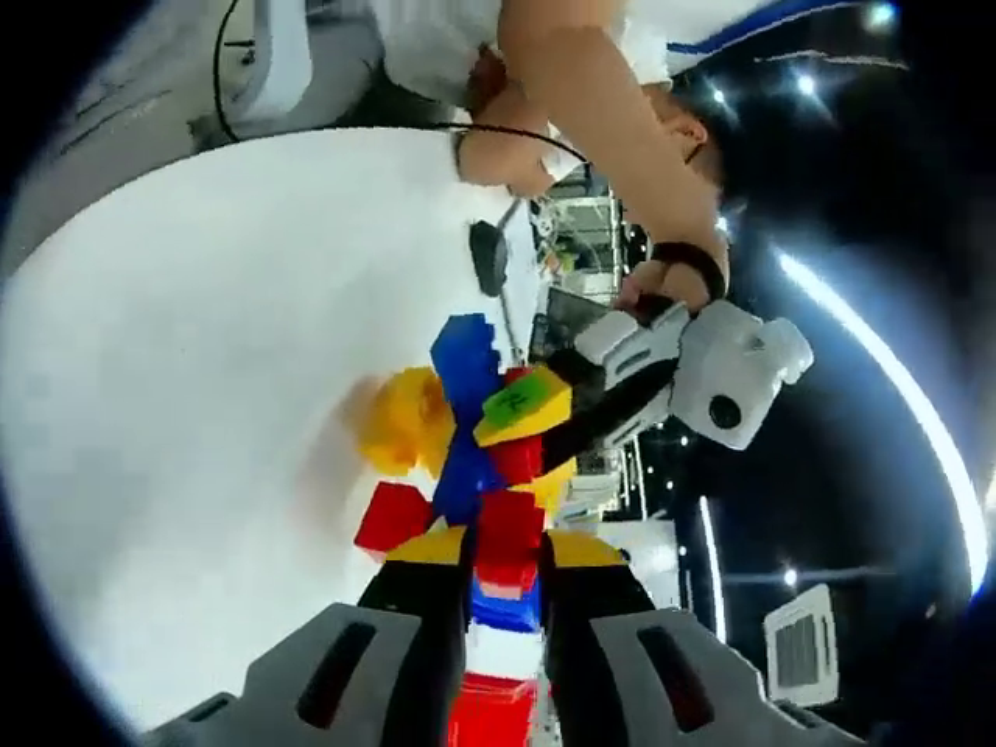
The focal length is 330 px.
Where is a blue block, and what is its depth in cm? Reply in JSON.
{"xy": [464, 358], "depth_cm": 14.6}
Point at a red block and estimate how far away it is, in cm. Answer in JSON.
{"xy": [399, 514], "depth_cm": 12.1}
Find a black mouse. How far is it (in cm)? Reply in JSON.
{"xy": [489, 248], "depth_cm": 37.3}
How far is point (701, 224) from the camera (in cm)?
19.0
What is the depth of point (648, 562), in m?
4.228
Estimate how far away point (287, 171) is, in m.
0.109
